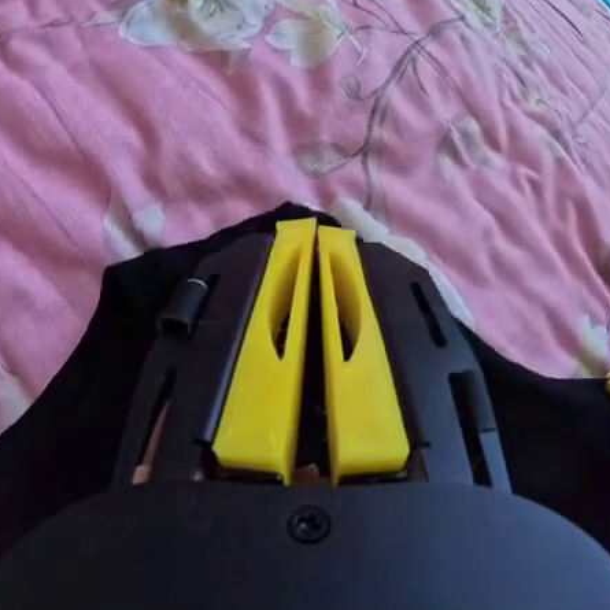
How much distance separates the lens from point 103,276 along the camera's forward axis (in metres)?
0.155

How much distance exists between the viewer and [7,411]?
5.87 inches

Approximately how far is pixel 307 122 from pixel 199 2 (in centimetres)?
11.4

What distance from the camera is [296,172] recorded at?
0.197 m

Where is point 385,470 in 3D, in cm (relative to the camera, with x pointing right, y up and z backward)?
(1.4, -3.0, -6.7)

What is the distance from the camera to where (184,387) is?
76mm

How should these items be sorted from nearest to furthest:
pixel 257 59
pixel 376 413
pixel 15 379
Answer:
pixel 376 413 < pixel 15 379 < pixel 257 59

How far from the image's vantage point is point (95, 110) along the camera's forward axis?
168 millimetres

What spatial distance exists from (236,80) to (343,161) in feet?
0.257

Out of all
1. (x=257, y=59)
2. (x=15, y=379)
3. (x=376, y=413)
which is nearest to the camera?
(x=376, y=413)

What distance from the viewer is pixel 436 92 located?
226 millimetres

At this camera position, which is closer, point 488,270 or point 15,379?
point 15,379

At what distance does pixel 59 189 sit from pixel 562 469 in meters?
0.305

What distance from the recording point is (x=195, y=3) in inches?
7.47

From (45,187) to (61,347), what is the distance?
7.6 cm

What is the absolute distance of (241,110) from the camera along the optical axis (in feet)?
0.627

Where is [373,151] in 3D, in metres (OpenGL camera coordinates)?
(0.040, 0.088, -0.209)

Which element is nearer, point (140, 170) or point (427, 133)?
point (140, 170)

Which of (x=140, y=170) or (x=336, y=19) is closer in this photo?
(x=140, y=170)

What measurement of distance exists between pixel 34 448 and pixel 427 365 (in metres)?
0.167

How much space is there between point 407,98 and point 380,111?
0.026 m

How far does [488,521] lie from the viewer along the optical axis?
52mm

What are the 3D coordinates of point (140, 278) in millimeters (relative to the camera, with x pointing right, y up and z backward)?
(-69, 9, -155)
